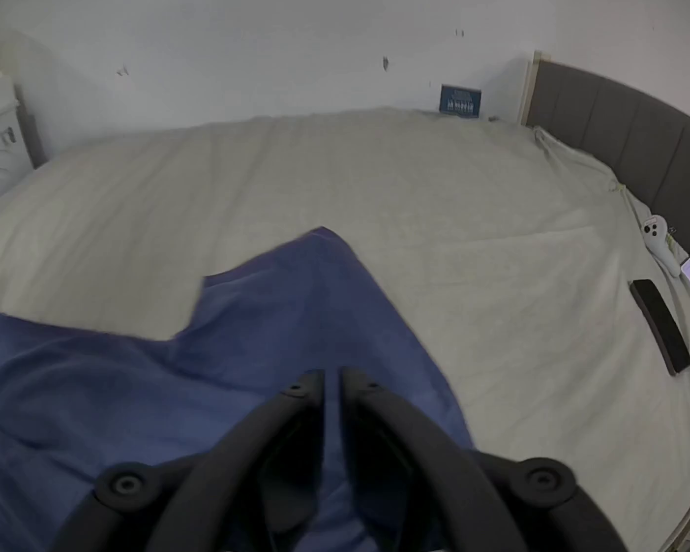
Q1. Measure the straight-line distance from the spot at x=110, y=353 to the spot at x=464, y=215. Measure in centimeters.
A1. 44.5 cm

Q2. Where along the depth axis is the spot at x=564, y=160, counting from the camera in centimeters?
A2. 54.3 cm

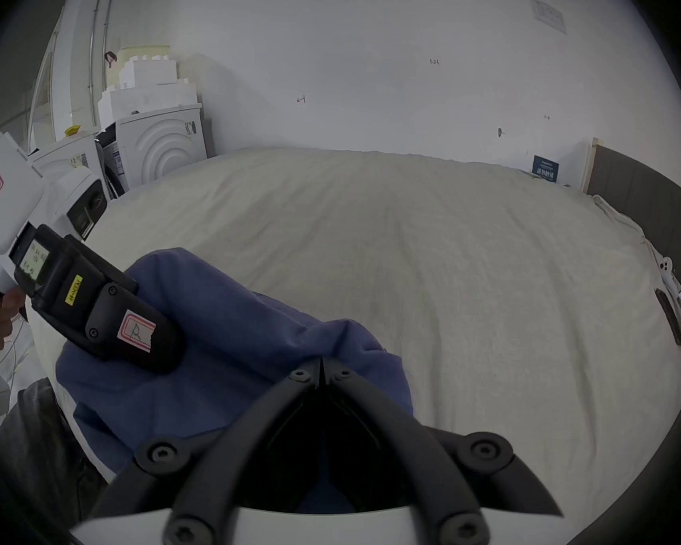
Q3. Measure the straight-line distance from the spot at x=326, y=288 to the spot at x=521, y=314. Measure in centimeters.
A3. 19.6 cm

Q4. Where along the depth axis is the spot at x=326, y=288, counting from the camera in centimeters?
A4. 20.8 cm

